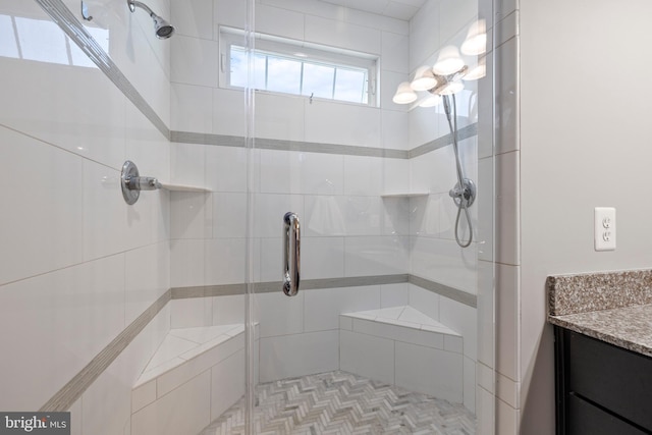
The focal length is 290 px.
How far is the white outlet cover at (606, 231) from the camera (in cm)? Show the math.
Endpoints: (605, 207), (605, 250)
Actual span ≈ 14.4 cm
Span in the image = 250 - 207 = 43 px
Depth = focal length · actual span / span in the image = 290 · 14.4 / 43 = 97.1 cm
